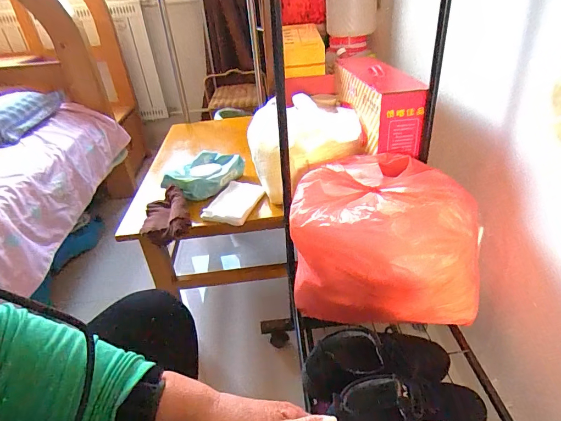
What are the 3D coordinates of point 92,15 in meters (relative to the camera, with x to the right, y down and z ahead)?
(-0.931, -0.971, 1.842)

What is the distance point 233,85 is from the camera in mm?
1927

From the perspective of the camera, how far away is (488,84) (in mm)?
1031

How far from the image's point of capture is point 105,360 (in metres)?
0.360

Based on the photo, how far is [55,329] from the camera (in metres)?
0.359

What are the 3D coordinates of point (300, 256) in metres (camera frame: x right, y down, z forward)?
(0.039, 0.084, 0.656)

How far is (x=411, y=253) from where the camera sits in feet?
1.775

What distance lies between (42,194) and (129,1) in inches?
48.31

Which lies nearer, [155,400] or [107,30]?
[155,400]

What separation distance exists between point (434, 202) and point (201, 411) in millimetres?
452

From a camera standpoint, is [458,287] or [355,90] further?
[355,90]

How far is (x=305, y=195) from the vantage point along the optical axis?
2.197 feet

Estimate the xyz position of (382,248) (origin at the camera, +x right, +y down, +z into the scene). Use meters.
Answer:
(0.157, 0.057, 0.544)

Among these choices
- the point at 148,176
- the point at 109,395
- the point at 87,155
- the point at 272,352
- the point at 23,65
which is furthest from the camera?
the point at 23,65

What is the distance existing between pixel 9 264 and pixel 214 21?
5.766 feet

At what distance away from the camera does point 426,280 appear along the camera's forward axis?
57.2 cm

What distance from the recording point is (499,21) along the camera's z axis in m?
0.861

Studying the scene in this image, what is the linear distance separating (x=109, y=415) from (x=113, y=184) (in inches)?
56.77

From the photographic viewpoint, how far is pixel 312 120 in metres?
0.934

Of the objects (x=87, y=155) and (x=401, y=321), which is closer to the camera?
(x=401, y=321)

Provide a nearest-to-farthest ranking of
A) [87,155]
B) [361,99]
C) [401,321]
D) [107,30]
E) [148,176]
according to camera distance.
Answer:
1. [401,321]
2. [361,99]
3. [148,176]
4. [87,155]
5. [107,30]

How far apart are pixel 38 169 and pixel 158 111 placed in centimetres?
102.0

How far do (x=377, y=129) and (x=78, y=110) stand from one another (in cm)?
134.1
